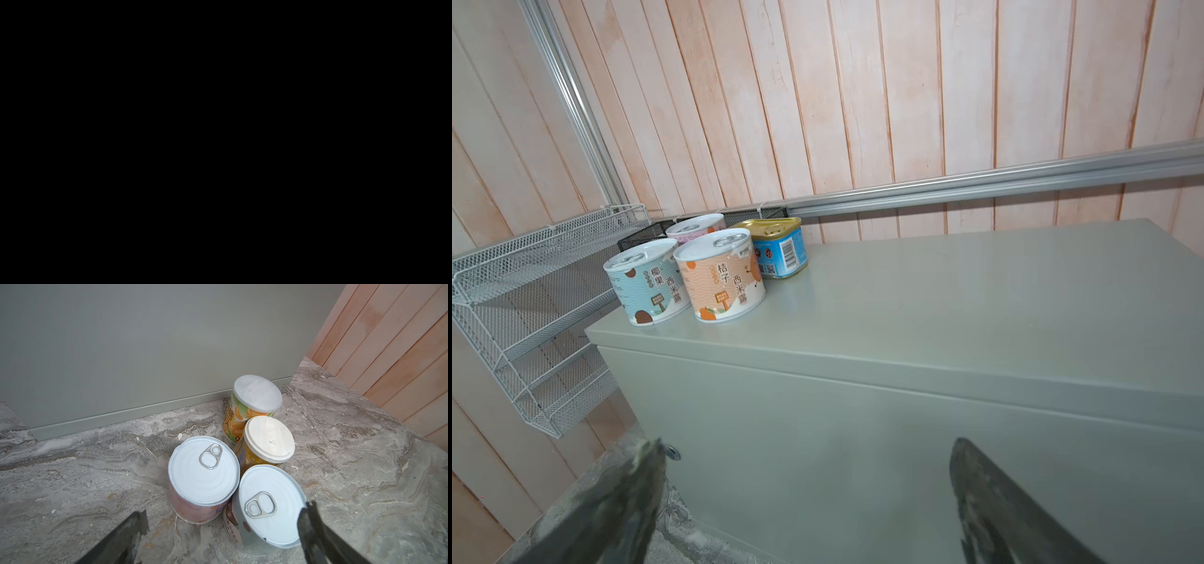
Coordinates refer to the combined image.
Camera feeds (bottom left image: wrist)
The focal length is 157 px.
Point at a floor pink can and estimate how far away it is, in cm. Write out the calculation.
Position in the image: (203, 470)
Edge pixels: (168, 481), (239, 478)
Span in the image = sqrt((239 - 168)^2 + (481 - 478)^2) = 71 px
Physical span: about 7.0 cm
Depth = focal length * physical span / span in the image = 157 * 7.0 / 71 = 15.5 cm
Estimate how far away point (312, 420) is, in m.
0.369
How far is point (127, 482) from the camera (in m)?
0.197
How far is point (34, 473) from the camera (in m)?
0.181
